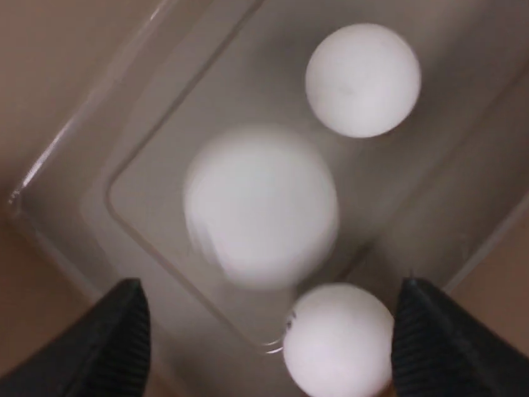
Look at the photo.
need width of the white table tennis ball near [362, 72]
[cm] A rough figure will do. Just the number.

4

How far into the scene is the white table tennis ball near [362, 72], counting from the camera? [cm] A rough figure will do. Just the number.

19

